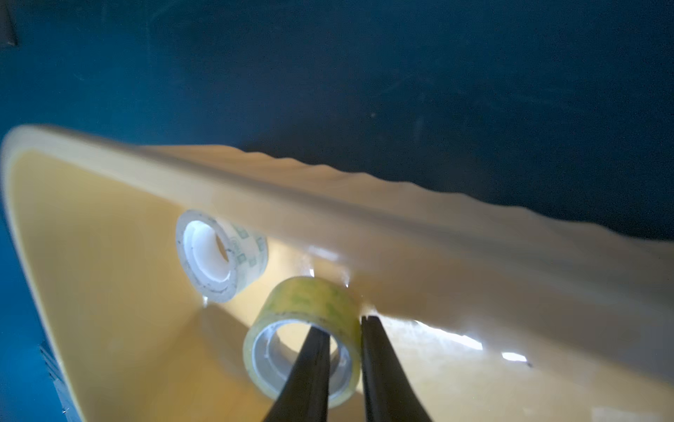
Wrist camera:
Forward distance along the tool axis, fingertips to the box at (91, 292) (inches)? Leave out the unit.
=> 0.5
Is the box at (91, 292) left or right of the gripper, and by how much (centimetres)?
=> 10.5 to the left
